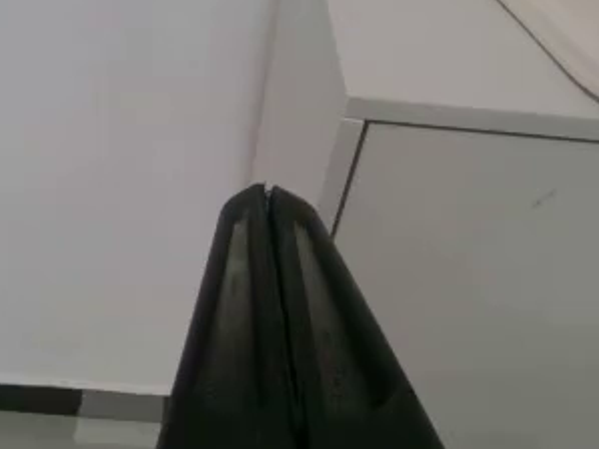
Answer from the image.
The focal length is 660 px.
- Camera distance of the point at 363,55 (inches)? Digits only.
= 11.1
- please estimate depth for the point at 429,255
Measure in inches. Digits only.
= 13.0
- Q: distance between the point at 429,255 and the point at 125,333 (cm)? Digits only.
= 59.3
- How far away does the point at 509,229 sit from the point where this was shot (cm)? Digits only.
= 32.2
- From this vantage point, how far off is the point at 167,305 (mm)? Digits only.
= 796
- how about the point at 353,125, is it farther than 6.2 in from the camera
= Yes.
